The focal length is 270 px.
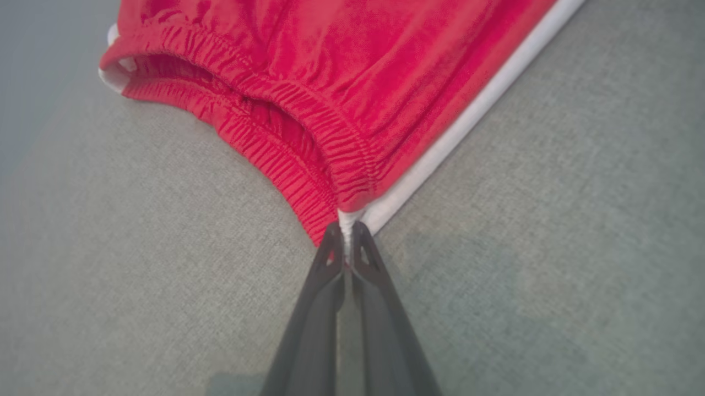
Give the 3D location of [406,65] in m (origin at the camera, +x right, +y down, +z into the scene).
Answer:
(0.022, -0.050, 0.108)

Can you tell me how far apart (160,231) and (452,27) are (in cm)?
16.0

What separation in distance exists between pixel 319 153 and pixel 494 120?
2.88 inches

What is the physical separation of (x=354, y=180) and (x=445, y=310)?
0.188 feet

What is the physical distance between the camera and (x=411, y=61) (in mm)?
108

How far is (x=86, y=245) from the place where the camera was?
14.6cm

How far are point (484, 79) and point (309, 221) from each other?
0.089 m

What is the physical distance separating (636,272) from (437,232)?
69mm

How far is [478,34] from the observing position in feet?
0.349

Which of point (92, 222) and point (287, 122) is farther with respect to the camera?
point (92, 222)

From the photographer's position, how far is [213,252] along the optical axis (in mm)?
121

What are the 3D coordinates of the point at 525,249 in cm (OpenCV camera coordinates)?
(6.3, 2.1, 9.8)

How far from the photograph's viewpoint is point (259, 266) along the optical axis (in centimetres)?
11.4

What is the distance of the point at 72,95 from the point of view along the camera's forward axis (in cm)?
20.8

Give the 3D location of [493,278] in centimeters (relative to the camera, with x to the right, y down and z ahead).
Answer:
(5.1, 3.1, 9.7)

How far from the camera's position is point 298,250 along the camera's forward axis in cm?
11.1

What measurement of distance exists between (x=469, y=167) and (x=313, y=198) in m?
0.064

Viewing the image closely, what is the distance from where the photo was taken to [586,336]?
0.089 metres

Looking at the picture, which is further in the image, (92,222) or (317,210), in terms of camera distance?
(92,222)

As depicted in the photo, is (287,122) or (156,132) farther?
(156,132)

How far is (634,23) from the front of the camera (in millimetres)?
112
